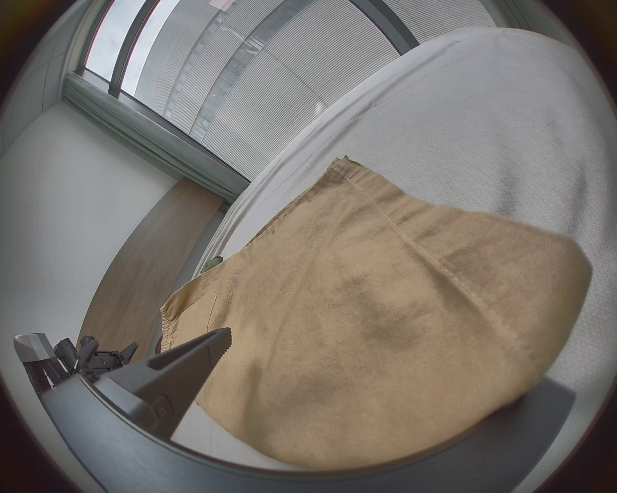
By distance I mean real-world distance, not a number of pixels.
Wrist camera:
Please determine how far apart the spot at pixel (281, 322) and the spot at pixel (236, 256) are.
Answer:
183 millimeters.
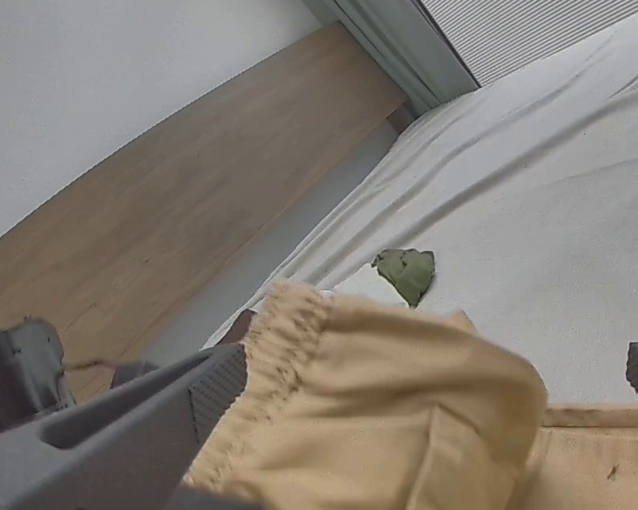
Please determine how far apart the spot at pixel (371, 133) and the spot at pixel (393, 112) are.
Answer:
121 millimeters.
